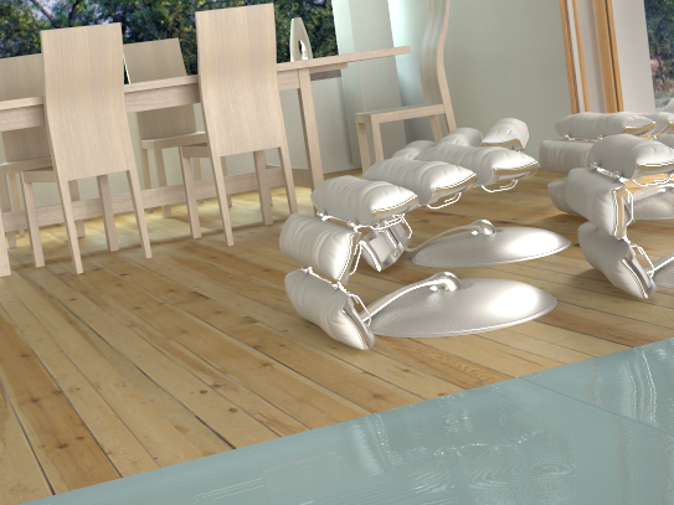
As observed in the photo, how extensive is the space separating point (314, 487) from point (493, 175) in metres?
1.11

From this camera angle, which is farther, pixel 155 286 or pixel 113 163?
pixel 113 163

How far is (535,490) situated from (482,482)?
0.31 ft

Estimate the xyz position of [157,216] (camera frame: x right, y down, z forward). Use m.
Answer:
(-1.04, -0.21, 6.28)

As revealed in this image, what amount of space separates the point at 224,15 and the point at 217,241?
3.34 ft

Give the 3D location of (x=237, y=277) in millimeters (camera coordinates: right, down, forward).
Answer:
(-360, 89, 3975)

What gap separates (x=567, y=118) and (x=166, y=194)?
6.86ft

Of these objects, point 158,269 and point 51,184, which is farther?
point 51,184

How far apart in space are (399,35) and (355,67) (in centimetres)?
48

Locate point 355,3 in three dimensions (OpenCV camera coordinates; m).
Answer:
(0.12, -1.61, 7.02)

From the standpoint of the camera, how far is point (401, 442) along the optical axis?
6.75 feet

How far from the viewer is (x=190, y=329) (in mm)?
3222

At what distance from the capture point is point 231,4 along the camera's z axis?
298 inches

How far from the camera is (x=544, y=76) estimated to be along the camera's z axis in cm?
594

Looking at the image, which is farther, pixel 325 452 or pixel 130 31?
pixel 130 31

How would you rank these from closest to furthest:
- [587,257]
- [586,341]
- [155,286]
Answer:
[586,341]
[587,257]
[155,286]

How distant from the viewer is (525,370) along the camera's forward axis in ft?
7.90

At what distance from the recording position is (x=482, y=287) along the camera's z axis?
299 cm

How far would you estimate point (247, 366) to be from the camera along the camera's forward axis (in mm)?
2725

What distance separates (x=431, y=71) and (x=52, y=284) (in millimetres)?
2447

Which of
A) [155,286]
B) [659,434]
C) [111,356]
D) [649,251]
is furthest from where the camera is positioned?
[155,286]

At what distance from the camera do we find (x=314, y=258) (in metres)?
2.74

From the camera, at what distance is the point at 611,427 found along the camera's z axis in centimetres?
200
